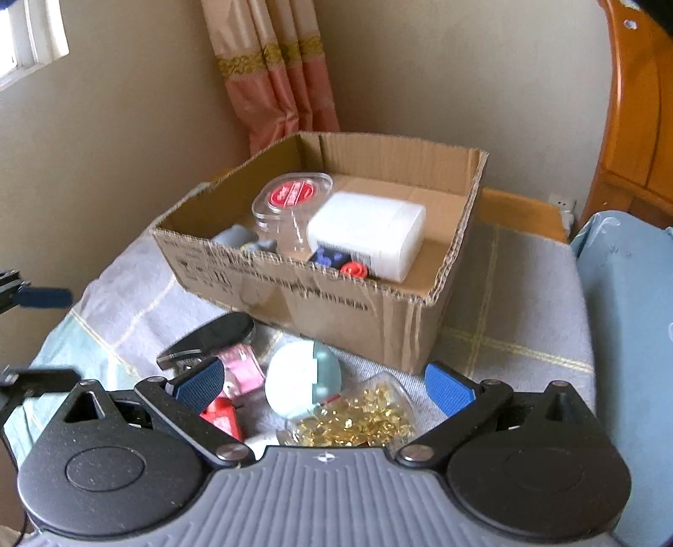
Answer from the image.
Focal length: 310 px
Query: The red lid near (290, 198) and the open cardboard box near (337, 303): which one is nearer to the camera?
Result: The open cardboard box.
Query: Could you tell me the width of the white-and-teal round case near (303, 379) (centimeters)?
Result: 5 cm.
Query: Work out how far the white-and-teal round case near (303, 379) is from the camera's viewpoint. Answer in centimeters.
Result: 20 cm.
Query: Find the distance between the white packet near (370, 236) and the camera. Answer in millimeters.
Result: 229 mm.
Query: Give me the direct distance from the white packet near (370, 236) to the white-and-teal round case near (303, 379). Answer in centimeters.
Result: 11 cm.
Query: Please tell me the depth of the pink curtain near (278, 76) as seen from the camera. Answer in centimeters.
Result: 56 cm.
